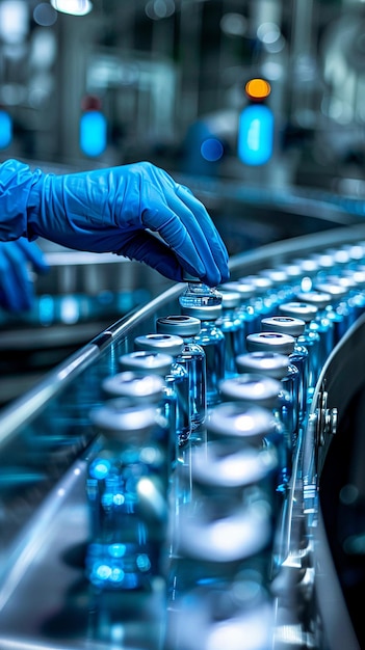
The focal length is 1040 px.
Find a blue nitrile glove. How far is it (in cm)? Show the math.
Pixel: (129, 218)
Endpoints: (31, 191), (225, 247)
Size in pixels = √((225 − 31)² + (247 − 191)²) = 202 px
Actual size ≈ 15.0 cm
Depth = focal length × actual size ÷ size in pixels = 1040 × 15.0 ÷ 202 = 77.2 cm
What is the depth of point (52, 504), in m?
0.535
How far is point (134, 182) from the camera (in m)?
0.751
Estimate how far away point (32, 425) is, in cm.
52.3
